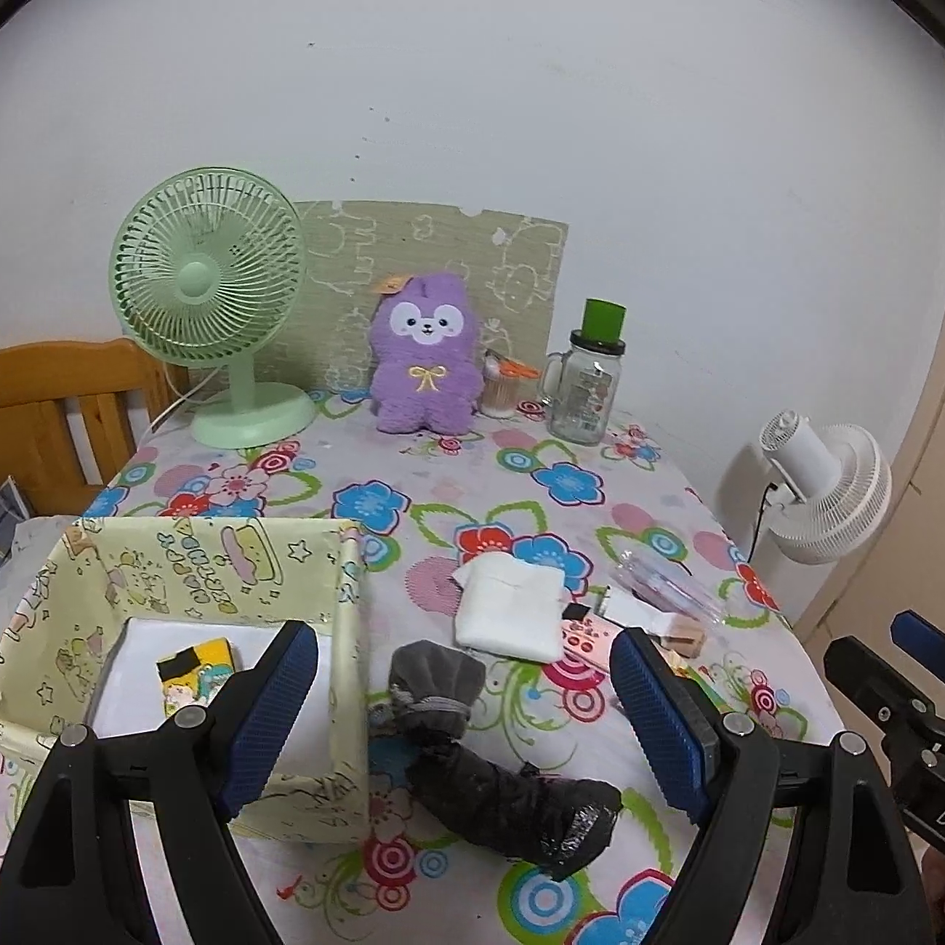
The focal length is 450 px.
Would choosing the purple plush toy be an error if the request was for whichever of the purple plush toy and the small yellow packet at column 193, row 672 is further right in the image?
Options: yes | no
no
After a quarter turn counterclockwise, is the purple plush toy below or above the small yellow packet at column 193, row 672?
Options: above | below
above
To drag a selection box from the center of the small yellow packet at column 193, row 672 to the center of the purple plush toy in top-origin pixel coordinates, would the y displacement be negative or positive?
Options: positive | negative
negative
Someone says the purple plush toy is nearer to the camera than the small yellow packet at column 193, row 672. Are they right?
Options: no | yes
no
